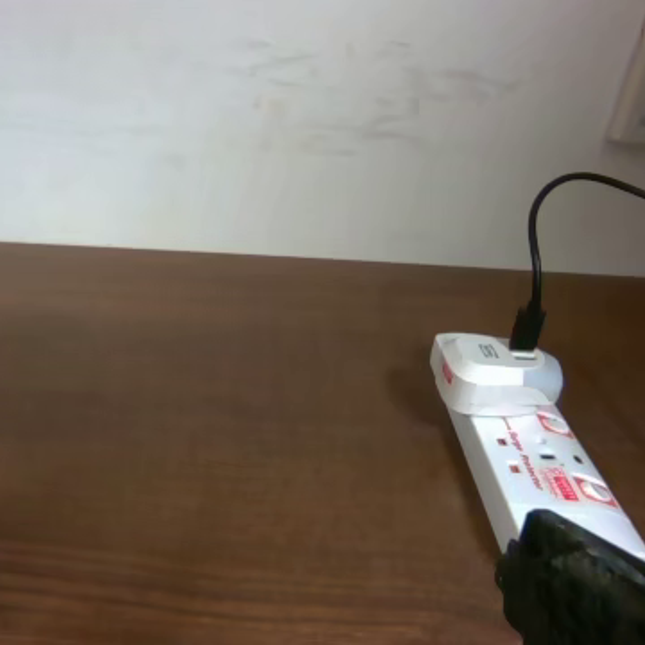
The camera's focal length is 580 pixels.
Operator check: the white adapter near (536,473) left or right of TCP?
right

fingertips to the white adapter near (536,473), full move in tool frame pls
0.158 m right, 0.134 m down, 0.179 m forward

